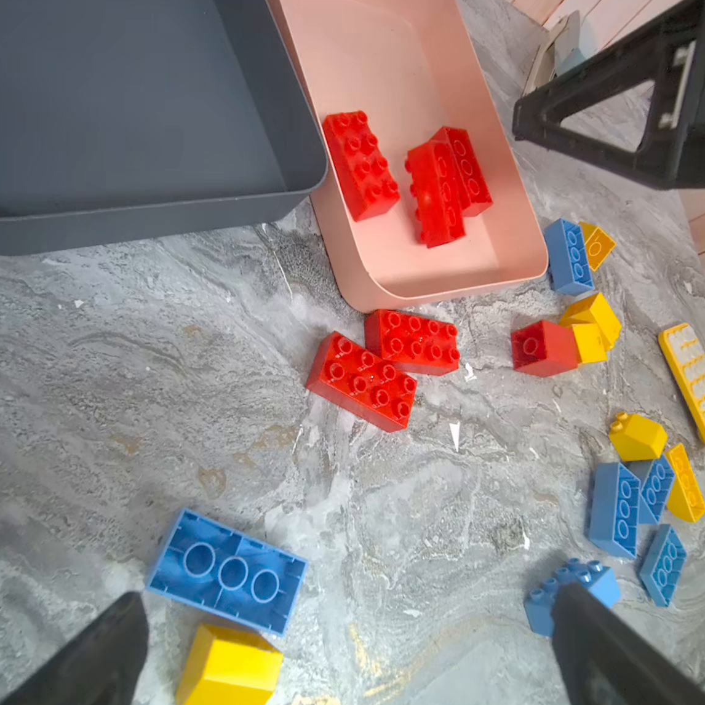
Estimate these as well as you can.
For the fingers to line up with the yellow lego at pixel (227,675), the hand should shift 0.048 m to the left.
The gripper's vertical error to the yellow lego at pixel (227,675), expressed in its own frame, is 0.087 m down.
To line up with the upside-down blue lego at pixel (227,573), the gripper must shift left.
